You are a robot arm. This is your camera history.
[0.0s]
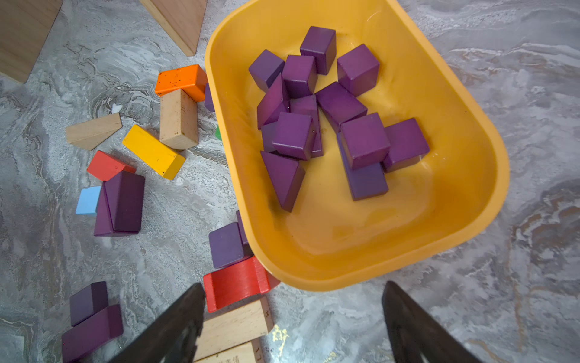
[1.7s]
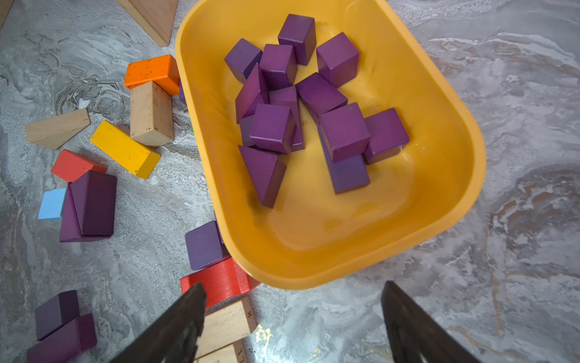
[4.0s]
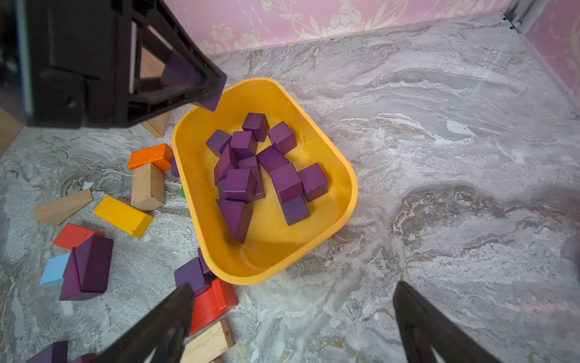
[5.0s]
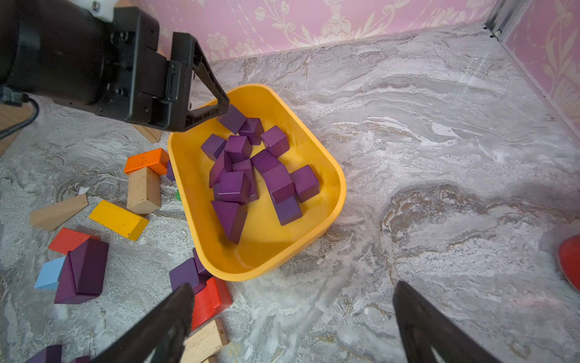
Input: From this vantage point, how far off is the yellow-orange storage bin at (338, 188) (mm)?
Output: 211 millimetres
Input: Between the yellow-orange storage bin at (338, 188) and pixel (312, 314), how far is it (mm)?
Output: 124 millimetres
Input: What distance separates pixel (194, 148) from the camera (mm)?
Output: 318 millimetres
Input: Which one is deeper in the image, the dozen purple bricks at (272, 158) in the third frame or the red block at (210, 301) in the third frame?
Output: The dozen purple bricks
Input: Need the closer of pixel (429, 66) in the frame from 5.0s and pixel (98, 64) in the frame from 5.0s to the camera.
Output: Pixel (98, 64) in the frame from 5.0s
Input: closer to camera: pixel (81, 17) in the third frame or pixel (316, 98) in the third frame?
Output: Pixel (81, 17) in the third frame
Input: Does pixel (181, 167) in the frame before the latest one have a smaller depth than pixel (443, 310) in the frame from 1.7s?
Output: No
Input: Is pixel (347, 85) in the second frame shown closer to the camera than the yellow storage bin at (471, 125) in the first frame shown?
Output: No
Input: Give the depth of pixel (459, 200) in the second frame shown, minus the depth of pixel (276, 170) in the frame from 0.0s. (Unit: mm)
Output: -73 millimetres
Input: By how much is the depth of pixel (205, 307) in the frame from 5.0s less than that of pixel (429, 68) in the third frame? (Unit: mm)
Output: 122 millimetres
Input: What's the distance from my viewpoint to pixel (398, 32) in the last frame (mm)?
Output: 452 millimetres
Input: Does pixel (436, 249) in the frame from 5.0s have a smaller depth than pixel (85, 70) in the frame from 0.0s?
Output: Yes
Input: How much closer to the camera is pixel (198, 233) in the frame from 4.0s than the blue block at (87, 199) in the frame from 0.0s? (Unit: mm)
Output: 36 millimetres
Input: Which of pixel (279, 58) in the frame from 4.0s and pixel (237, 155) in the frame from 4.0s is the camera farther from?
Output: Pixel (279, 58) in the frame from 4.0s
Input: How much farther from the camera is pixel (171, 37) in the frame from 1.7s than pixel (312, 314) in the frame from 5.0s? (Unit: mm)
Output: 71 millimetres
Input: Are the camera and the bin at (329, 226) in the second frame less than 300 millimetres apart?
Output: Yes
